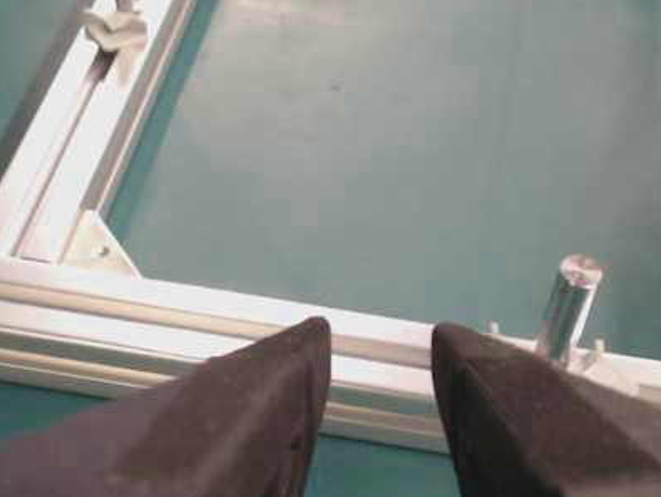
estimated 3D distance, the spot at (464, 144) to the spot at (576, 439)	367 millimeters
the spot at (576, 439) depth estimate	91 millimeters
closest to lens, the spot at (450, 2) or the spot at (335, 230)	the spot at (335, 230)
